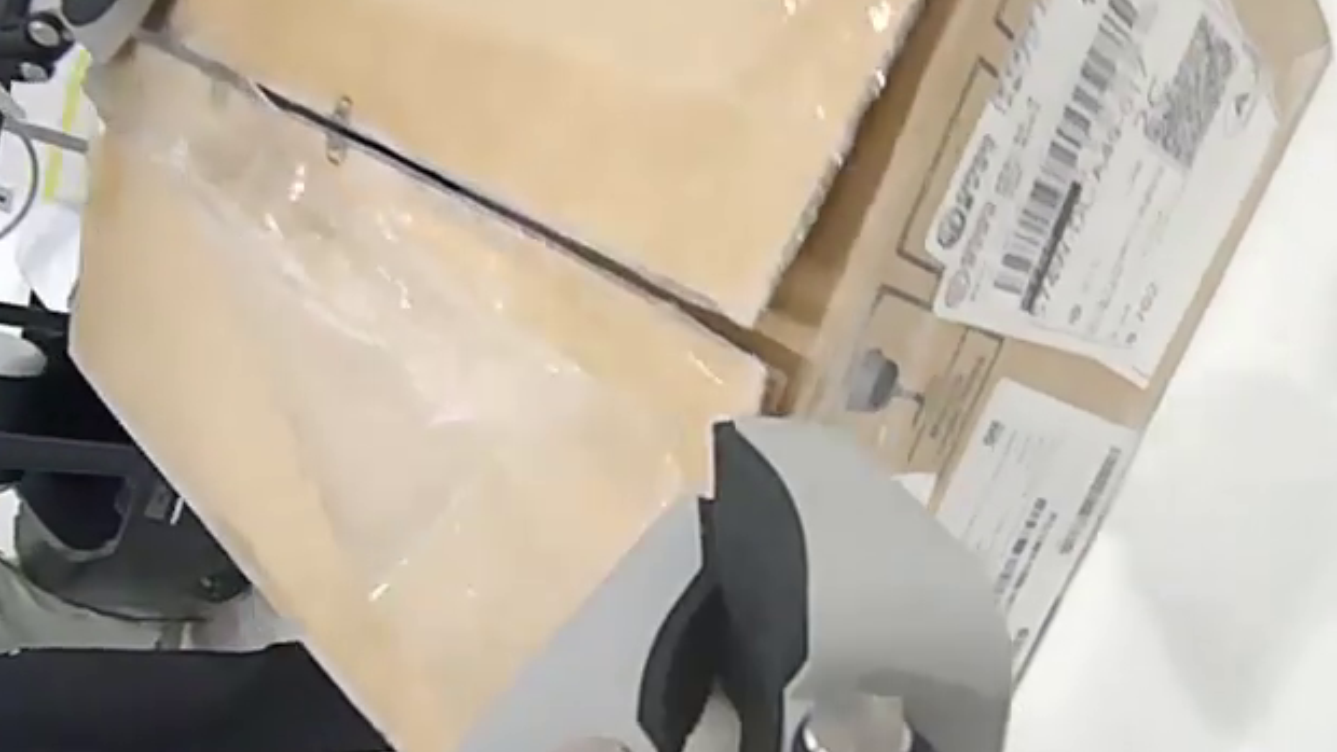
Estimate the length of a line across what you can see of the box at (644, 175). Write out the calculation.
Actual span: about 39.0 cm
Edges: (85, 263), (1323, 69)
Apparent span = sqrt((1323 - 85)^2 + (263 - 69)^2) = 1253 px
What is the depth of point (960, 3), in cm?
16.0
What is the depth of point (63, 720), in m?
0.881
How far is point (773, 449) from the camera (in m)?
0.114
